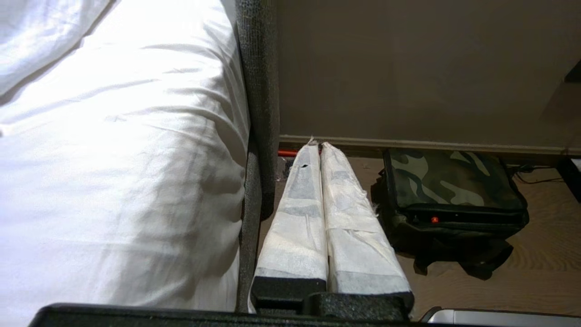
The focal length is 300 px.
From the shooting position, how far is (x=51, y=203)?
206 millimetres

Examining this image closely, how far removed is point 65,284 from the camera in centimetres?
17.7

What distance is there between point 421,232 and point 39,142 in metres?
0.717

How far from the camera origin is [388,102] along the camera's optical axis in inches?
33.68

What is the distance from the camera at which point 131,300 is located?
0.191m

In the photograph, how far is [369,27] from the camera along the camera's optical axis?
2.273 ft

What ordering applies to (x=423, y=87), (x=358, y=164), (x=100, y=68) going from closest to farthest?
(x=100, y=68), (x=423, y=87), (x=358, y=164)

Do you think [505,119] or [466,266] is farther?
[505,119]

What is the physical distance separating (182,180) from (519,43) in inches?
32.81

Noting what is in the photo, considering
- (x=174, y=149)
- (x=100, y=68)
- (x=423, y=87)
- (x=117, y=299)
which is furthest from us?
(x=423, y=87)

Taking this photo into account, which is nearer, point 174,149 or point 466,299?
point 174,149

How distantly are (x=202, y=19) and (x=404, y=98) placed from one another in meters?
0.630

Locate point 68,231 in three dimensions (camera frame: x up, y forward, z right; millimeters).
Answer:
(-42, 196, -148)

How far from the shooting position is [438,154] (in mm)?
779

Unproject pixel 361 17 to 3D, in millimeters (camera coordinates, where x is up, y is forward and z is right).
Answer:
(345, 676, 164)

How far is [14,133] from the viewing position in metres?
0.246

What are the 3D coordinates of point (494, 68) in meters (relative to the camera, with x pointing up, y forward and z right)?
(0.253, 0.750, 0.523)

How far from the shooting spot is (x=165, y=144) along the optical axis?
0.266 m

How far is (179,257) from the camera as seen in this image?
241 mm

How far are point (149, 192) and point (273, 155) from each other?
1.459ft

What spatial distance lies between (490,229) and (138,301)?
74.5cm

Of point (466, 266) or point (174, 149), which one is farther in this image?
point (466, 266)

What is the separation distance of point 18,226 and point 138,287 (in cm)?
8.7
